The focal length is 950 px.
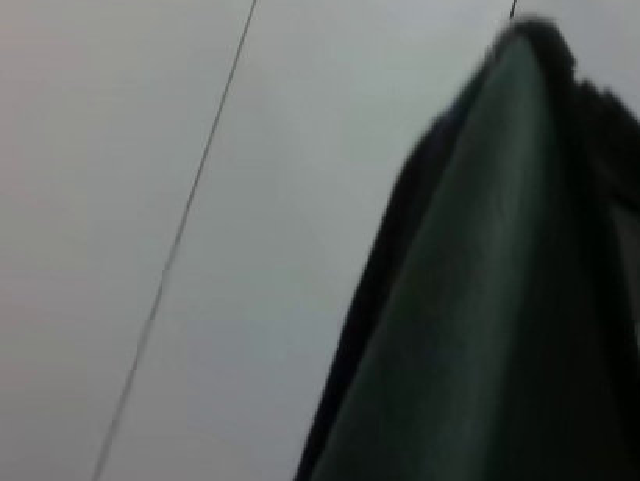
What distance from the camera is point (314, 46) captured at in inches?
31.52

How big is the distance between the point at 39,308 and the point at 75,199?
0.227 ft

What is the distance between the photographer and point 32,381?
551mm

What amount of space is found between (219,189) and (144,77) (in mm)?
105

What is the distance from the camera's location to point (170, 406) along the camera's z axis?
65.7 cm

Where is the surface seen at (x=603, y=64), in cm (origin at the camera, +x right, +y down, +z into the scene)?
(32.3, -20.1, 107.5)

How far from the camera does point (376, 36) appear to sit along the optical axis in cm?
89.1

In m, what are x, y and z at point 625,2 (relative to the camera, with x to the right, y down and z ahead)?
(0.354, -0.277, 1.095)

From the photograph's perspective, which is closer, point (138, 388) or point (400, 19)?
point (138, 388)

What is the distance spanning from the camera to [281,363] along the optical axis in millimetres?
769

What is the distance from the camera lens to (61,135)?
0.570m

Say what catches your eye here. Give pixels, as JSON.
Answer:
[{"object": "towel", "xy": [480, 388]}]

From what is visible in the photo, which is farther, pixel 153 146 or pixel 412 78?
pixel 412 78

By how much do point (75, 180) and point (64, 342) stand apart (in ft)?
0.317

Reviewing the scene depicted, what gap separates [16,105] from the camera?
21.38 inches

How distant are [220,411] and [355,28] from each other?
14.44 inches

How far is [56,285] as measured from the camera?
568 mm

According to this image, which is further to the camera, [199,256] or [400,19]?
[400,19]
